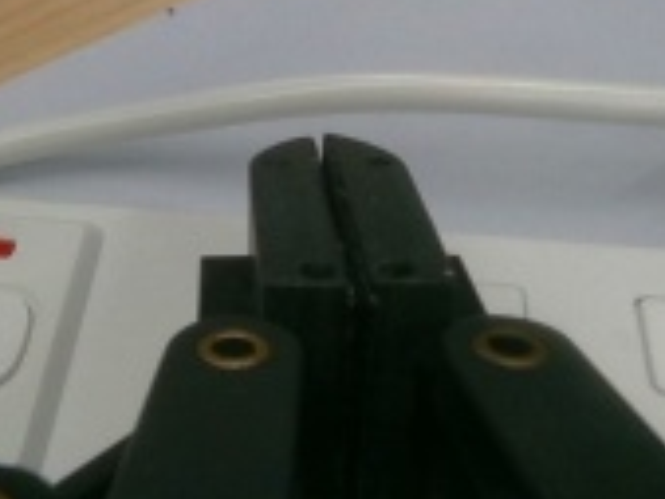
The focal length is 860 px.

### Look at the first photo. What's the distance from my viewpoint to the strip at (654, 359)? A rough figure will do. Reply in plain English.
Maybe 4 inches.

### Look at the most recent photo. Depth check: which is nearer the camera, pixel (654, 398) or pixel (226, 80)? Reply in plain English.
Pretty sure it's pixel (654, 398).

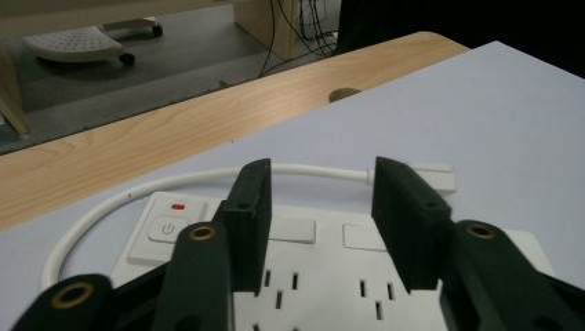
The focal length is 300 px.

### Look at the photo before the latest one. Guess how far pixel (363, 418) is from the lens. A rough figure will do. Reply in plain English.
It's about 3 inches away.

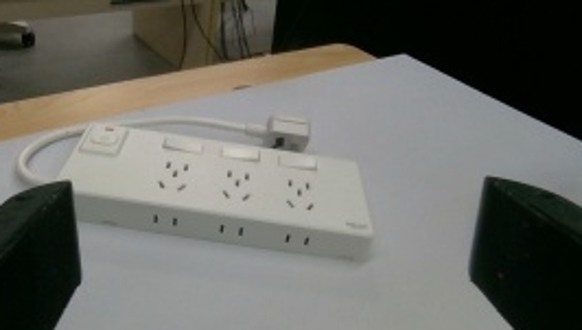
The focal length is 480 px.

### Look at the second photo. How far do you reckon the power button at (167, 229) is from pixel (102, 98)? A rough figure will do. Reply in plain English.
Roughly 56 inches.

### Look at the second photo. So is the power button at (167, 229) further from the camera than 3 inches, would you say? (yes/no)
yes

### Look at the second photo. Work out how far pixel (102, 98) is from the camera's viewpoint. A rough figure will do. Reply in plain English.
Around 51 inches.

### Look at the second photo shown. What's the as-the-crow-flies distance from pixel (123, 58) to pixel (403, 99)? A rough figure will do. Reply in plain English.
Best guess: 62 inches.

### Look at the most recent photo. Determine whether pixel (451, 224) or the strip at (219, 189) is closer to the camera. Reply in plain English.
That would be the strip at (219, 189).

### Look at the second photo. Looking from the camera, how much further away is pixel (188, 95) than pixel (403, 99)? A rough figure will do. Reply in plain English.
42 inches behind.

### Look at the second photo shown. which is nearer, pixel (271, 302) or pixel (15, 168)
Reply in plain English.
Pixel (271, 302), I think.

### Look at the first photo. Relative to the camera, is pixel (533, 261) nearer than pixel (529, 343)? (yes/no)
no

